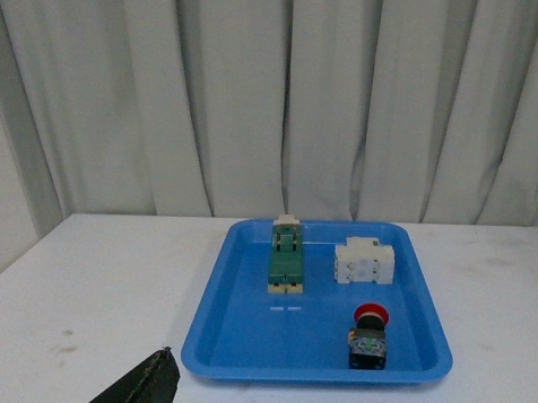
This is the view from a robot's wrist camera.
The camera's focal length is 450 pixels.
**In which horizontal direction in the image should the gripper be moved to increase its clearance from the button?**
left

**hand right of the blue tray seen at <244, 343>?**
yep

